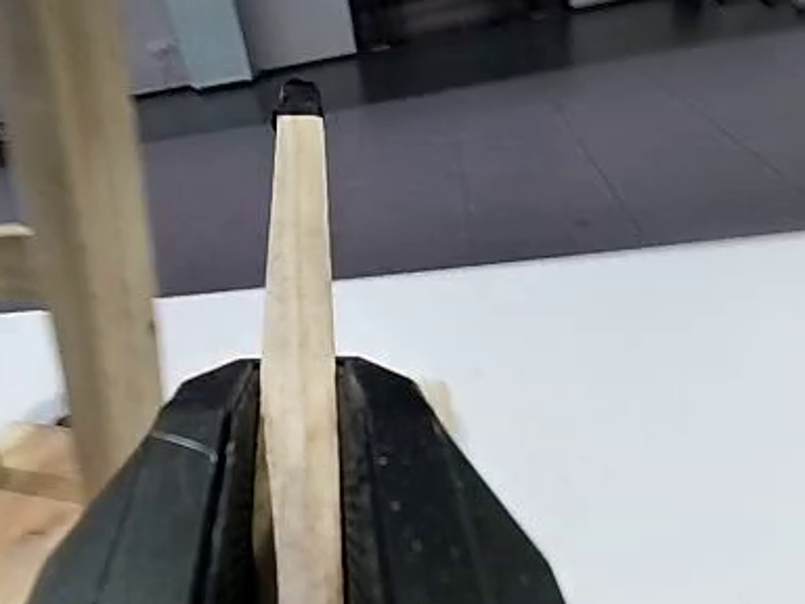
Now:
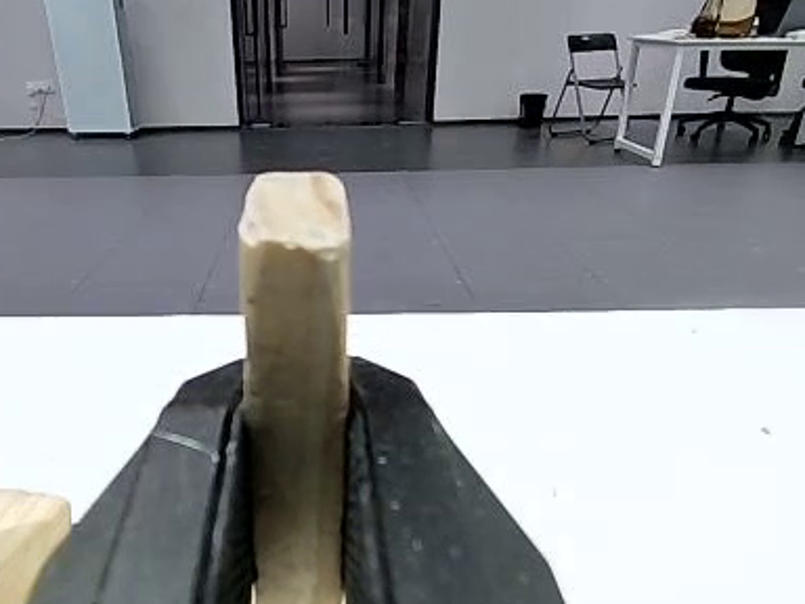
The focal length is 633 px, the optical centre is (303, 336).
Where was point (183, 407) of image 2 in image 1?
on the gripper
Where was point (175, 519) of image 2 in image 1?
on the gripper
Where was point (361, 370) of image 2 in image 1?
on the gripper
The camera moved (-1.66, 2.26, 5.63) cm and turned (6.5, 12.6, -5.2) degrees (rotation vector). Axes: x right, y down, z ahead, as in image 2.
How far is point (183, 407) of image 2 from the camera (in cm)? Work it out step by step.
In image 1: it moves with the camera, so can't triangulate
Estimated depth ≈ 7.4 cm
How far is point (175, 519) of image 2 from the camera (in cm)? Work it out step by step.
In image 1: it moves with the camera, so can't triangulate
Estimated depth ≈ 6.0 cm
